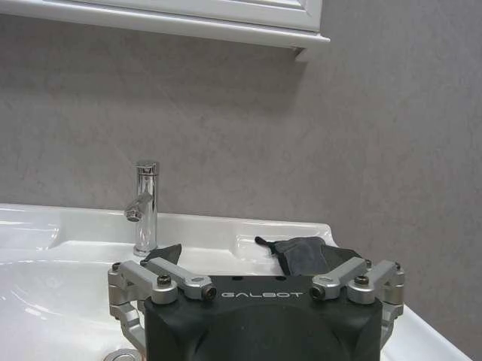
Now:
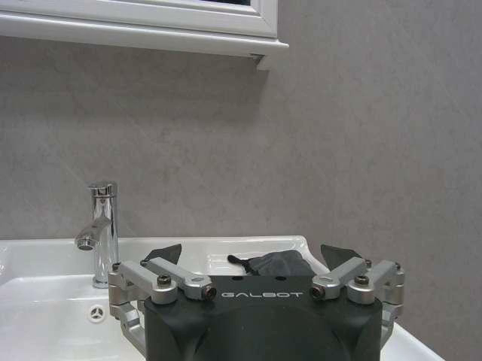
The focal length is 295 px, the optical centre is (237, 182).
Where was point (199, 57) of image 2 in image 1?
[241, 47]
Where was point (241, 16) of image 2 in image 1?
[285, 10]
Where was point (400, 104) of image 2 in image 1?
[437, 101]
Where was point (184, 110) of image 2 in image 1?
[223, 97]
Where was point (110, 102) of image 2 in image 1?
[155, 87]
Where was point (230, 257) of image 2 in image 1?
[257, 238]
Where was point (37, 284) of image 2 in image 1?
[85, 248]
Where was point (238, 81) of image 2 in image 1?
[276, 72]
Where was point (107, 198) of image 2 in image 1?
[150, 176]
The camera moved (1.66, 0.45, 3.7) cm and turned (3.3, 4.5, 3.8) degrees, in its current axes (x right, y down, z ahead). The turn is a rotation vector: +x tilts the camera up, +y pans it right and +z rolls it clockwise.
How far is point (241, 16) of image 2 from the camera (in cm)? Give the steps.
Match in image 1: (285, 10)
Lens distortion: small
Without the rotation = (285, 10) rotated by (-3.3, -4.5, -3.8) degrees = (250, 31)
Shift in y = 31 - 16 = 15 px
Pixels from centre = 31 - 182 = -151 px
Depth = (focal length · move down - pixels from centre · move ahead) / shift = (295 · 0.45 - (-151) · 3.7) / 15 = (132.75 - (-558.7)) / 15 = 691.45 / 15 = 46.1 cm
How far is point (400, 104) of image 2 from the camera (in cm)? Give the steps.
Match in image 1: (437, 101)
Lens distortion: small
Without the rotation = (437, 101) rotated by (-3.3, -4.5, -3.8) degrees = (397, 111)
Shift in y = 111 - 104 = 7 px, too small to triangulate
Estimated depth ≈ 62.7 cm
